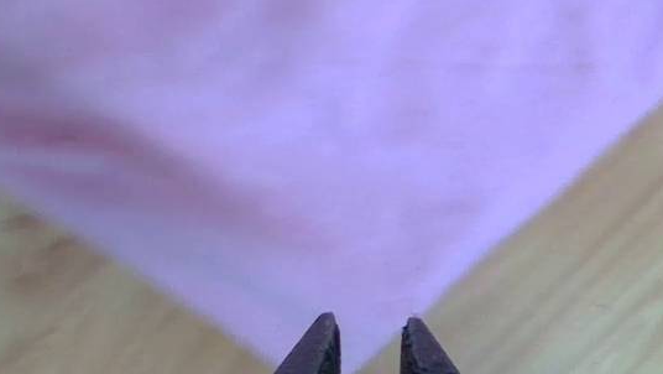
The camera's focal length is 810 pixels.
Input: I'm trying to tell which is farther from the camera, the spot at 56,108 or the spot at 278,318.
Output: the spot at 278,318
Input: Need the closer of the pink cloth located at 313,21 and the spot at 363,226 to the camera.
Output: the pink cloth located at 313,21
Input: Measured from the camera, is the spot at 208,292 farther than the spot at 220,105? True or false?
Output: true
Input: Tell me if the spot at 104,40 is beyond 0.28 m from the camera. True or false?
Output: false
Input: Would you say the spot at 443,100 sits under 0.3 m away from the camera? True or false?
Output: true
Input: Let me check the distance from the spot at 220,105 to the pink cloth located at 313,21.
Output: about 0.029 m
